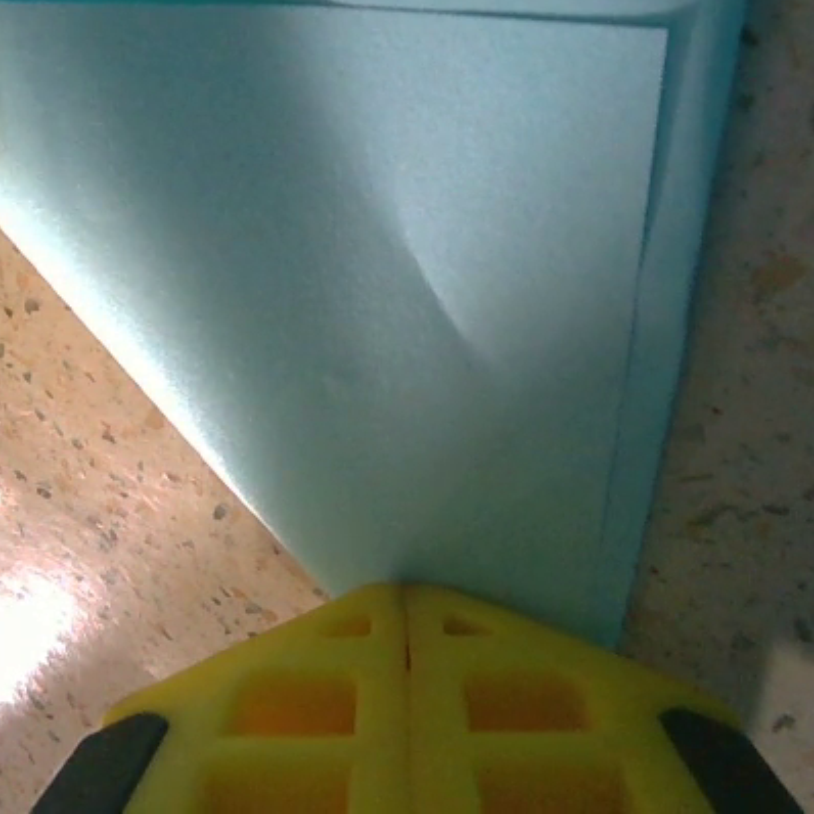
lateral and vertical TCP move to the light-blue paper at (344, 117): left by 0.3 inches and up by 2.3 inches
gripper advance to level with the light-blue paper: 0.2 inches
